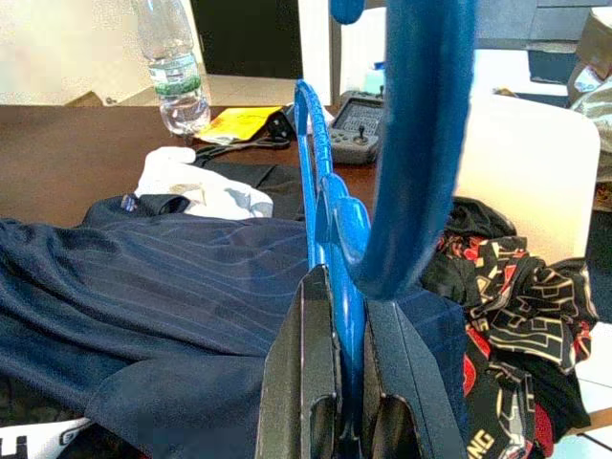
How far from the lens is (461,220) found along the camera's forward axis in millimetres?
670

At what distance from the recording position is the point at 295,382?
69 mm

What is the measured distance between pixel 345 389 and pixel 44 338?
25.1 centimetres

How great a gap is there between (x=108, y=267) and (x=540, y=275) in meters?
0.537

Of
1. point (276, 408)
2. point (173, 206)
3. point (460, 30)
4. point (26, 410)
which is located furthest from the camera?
point (173, 206)

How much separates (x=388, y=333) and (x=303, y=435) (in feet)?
0.080

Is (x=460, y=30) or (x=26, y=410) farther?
(x=26, y=410)

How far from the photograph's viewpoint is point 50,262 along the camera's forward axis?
282 mm

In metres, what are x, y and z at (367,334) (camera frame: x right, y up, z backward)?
(0.013, -0.021, -0.076)

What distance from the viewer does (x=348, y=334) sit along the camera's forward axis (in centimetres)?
7.9

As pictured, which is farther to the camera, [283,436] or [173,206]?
[173,206]

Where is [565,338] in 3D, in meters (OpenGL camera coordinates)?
(0.371, -0.157, -0.553)

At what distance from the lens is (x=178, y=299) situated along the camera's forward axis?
10.89 inches

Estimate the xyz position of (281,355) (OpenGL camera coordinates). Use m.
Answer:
(-0.004, -0.024, -0.075)

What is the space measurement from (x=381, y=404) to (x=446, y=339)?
277mm

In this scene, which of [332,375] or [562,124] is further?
[562,124]

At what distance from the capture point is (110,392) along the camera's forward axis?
21.9 centimetres

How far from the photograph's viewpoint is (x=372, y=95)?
64.4cm

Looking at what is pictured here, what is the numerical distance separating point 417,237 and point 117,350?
0.252m

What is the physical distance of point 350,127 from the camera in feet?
1.878

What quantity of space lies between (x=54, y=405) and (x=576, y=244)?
620 millimetres

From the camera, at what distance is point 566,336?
21.83 inches

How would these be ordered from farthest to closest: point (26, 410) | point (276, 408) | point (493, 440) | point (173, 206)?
point (493, 440) → point (173, 206) → point (26, 410) → point (276, 408)
